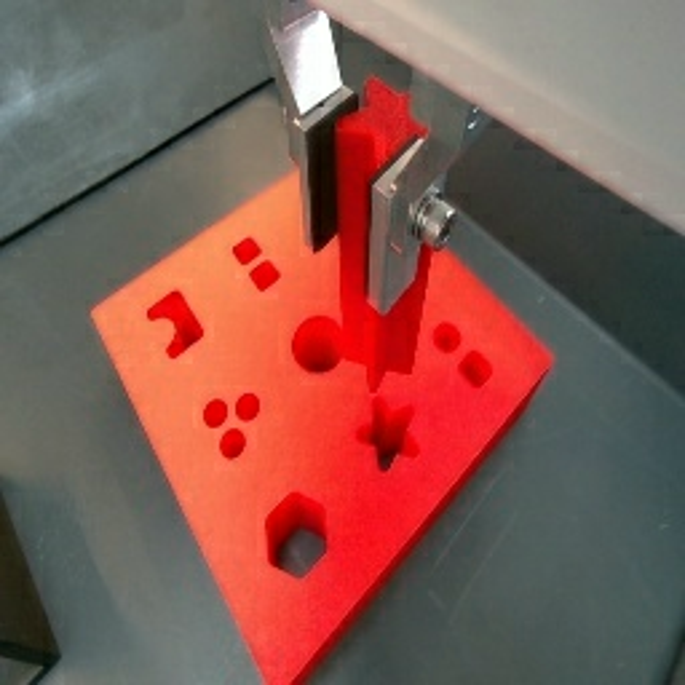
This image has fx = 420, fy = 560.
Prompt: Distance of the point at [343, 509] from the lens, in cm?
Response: 23.5 centimetres

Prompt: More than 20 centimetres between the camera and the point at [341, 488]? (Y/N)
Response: Y

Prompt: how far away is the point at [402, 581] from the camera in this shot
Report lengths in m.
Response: 0.265 metres

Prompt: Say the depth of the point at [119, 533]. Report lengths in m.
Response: 0.276 metres

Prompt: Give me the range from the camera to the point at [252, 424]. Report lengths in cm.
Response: 25.8 centimetres

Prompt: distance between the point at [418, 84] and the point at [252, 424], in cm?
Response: 19.2 centimetres

